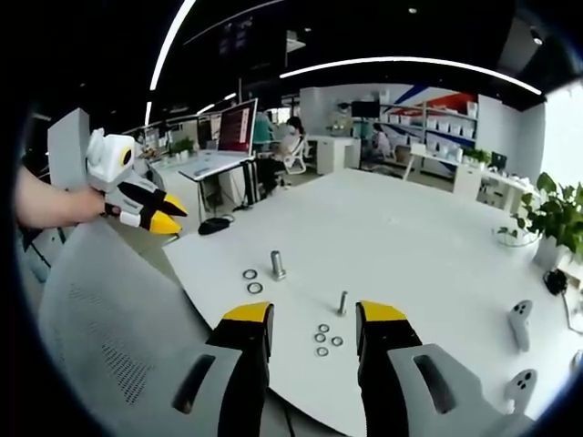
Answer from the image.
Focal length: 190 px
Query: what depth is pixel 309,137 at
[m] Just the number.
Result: 3.88
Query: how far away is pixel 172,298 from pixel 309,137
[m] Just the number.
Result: 4.05
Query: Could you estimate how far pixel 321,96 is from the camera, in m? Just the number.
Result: 5.44
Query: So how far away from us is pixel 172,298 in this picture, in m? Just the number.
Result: 0.30
